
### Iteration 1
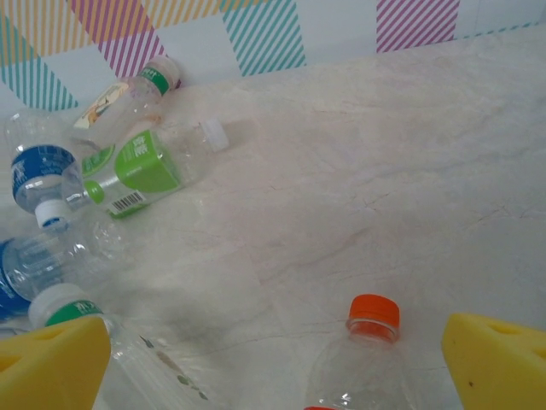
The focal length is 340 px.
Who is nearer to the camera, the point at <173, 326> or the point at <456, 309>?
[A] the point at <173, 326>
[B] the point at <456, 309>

B

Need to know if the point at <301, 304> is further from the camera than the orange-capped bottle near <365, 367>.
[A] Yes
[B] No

A


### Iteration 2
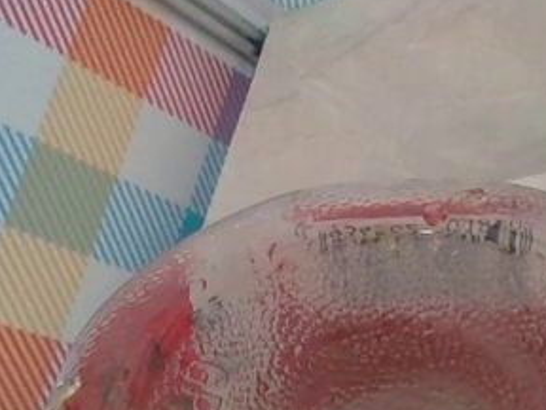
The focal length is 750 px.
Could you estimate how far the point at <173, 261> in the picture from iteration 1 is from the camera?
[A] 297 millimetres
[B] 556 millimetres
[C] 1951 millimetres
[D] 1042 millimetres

A

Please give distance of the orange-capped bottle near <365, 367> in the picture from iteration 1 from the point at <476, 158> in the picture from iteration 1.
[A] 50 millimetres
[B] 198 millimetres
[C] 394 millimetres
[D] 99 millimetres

B

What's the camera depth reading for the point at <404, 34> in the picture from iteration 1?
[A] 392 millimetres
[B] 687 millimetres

A

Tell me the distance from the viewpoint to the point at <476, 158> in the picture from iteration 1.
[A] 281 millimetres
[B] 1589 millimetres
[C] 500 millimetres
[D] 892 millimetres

A

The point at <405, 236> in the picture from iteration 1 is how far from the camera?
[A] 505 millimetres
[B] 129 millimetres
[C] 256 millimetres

C

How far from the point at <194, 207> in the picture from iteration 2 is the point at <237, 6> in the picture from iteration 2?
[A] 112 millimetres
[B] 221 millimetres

B

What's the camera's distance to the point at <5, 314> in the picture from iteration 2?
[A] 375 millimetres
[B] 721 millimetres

B

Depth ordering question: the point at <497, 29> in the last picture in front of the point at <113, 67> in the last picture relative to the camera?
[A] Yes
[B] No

A

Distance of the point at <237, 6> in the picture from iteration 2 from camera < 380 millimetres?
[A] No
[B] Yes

A

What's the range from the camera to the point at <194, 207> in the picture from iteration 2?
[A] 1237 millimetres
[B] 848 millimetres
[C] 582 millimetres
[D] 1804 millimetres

B

